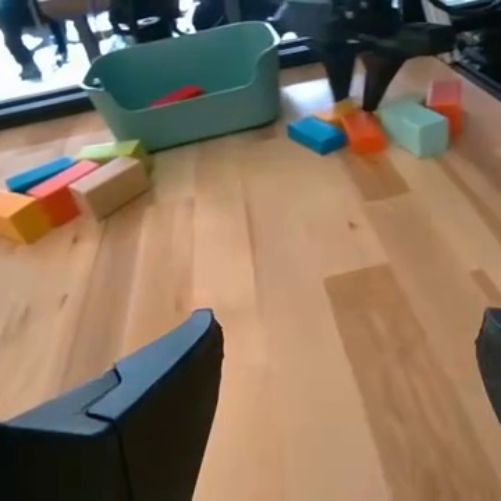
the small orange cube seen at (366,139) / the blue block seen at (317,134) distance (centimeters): 5
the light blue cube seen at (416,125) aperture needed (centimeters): 4
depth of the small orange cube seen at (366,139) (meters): 0.42
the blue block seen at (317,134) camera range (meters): 0.44
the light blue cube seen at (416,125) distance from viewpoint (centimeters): 39
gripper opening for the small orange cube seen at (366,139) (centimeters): 3
